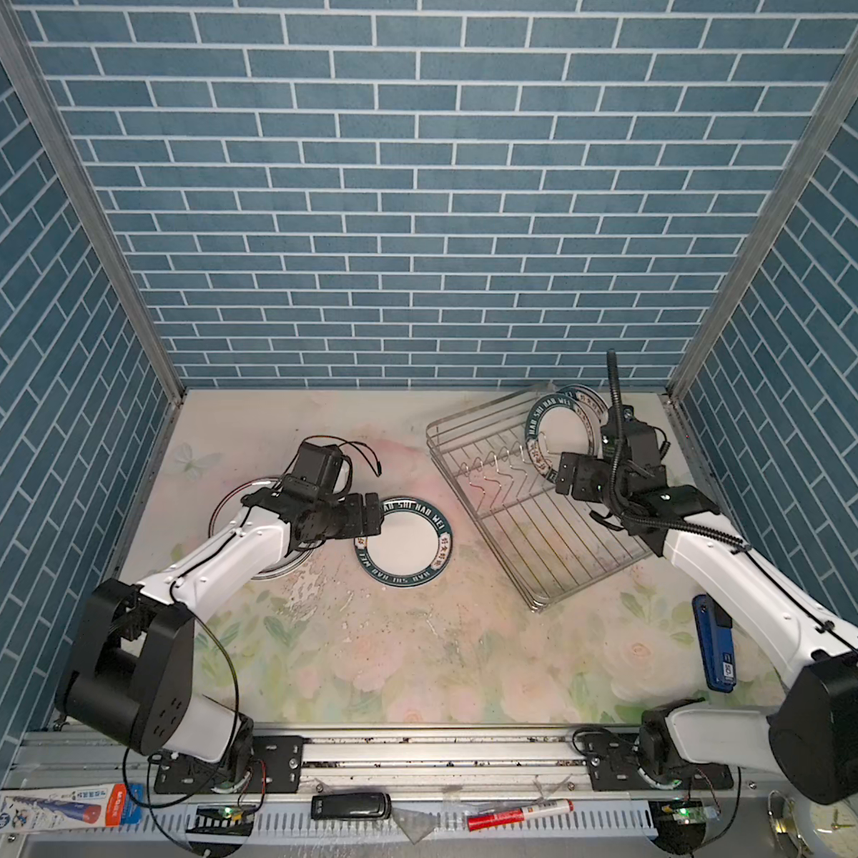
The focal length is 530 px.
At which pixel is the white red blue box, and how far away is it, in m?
(114, 799), 0.710 m
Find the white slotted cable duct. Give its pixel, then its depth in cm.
(617, 819), 71.9 cm
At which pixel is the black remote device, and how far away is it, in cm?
(344, 804), 73.8 cm
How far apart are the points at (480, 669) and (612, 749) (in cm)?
21.2
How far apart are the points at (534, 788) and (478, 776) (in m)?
0.08
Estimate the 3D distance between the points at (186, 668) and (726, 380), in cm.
111.2
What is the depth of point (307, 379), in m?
1.26
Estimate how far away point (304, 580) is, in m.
0.94
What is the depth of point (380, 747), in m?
0.78
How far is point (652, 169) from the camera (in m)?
0.89
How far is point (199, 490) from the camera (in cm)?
107.7
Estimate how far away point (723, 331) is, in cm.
111.0
